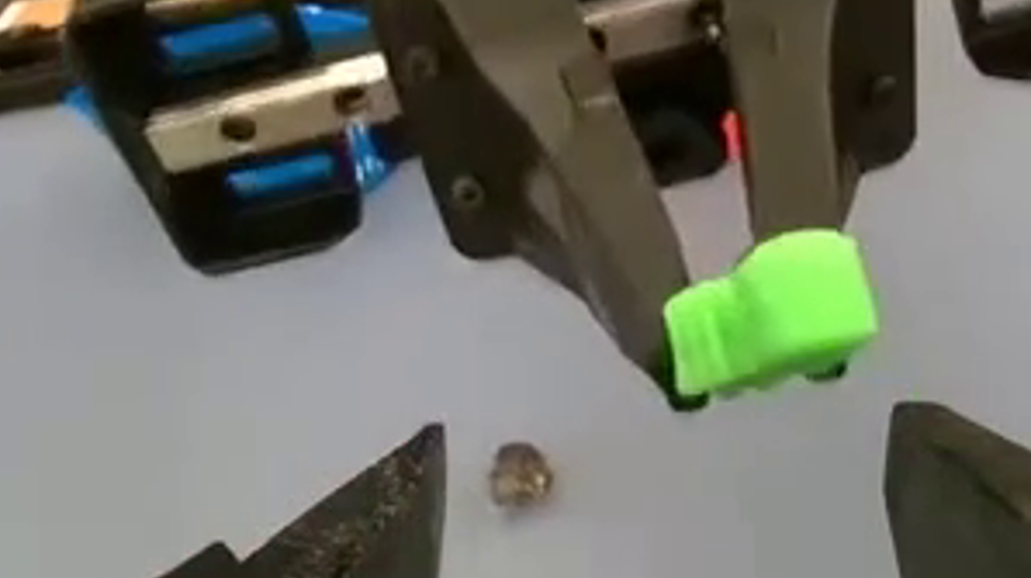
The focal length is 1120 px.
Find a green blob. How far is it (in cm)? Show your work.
Location: (776, 323)
Edge pixels: (668, 336), (870, 288)
Apparent span = √((870 − 668)² + (336 − 288)²) = 208 px
Real span ≈ 2.1 cm
Distance from the camera = focal length × real span ÷ apparent span = 1120 × 2.1 ÷ 208 = 11.3 cm
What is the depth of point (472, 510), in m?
0.374
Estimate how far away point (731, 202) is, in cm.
47.7
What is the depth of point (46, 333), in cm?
49.5
